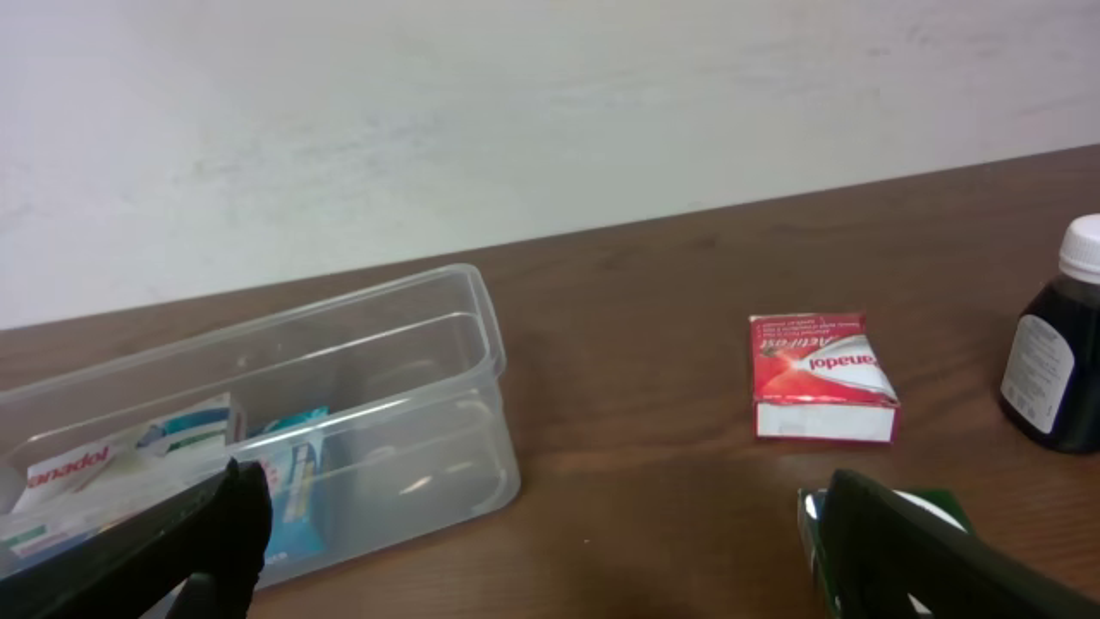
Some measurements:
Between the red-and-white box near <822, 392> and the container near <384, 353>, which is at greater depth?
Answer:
the container
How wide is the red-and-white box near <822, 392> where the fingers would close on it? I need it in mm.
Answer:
67 millimeters
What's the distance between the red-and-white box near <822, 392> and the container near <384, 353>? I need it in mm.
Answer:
266 millimeters
